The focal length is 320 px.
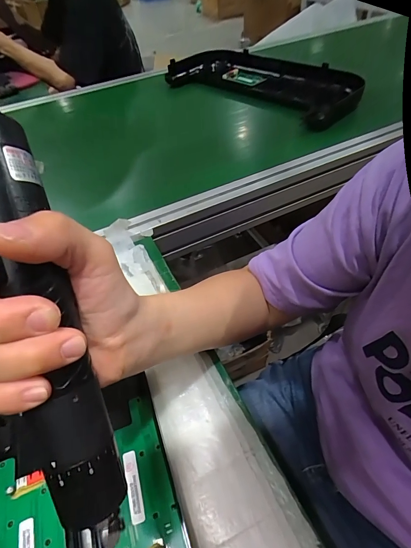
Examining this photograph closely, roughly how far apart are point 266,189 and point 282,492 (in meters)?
0.419

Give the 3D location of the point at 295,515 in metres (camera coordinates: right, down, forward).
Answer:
(0.069, 0.184, 0.242)

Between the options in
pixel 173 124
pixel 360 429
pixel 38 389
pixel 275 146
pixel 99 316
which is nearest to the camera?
pixel 38 389

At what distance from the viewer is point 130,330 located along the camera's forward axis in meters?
0.182

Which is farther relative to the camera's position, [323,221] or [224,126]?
[224,126]

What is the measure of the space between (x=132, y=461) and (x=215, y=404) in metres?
0.085

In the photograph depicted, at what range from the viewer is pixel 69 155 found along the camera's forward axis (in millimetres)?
1030

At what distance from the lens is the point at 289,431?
0.416m

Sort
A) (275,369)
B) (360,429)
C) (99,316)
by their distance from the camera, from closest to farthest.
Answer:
(99,316) < (360,429) < (275,369)

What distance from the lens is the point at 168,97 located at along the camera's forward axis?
857 millimetres

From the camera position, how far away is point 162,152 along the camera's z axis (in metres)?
1.007

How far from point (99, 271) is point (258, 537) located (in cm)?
22.7

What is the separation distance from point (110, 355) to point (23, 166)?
0.105 meters

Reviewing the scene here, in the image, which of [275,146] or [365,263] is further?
[275,146]

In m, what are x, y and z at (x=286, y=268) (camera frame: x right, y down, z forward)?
(0.081, -0.005, 0.317)

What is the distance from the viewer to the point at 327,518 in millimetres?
369

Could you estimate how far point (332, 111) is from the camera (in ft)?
2.017

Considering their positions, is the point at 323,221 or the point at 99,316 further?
the point at 323,221

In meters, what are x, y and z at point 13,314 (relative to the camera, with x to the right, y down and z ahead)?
(-0.077, 0.016, 0.127)

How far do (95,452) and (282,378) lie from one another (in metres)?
0.375

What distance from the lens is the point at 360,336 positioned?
0.292 m

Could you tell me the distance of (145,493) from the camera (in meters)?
0.245

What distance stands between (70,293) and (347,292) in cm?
25.0
